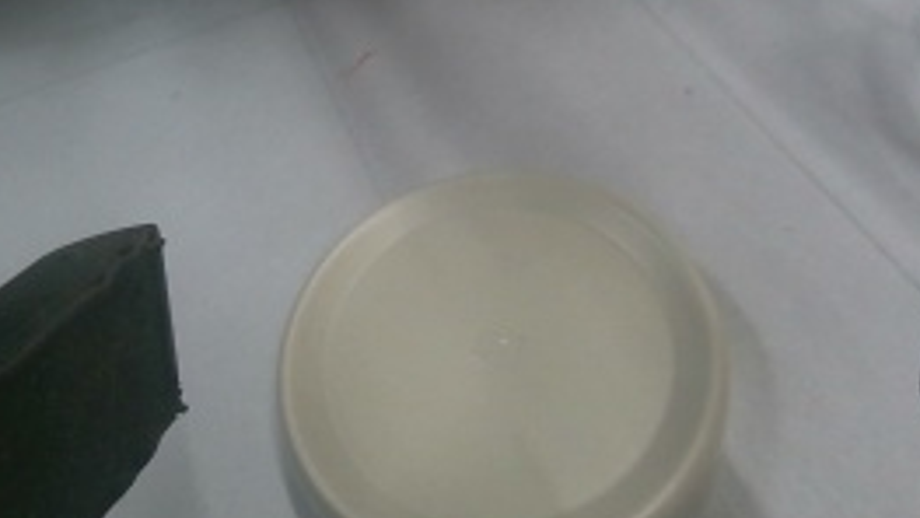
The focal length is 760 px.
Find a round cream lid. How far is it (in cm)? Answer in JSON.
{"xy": [505, 383], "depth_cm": 13.4}
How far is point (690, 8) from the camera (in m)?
0.219
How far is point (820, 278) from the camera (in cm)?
16.1
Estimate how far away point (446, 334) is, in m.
0.141
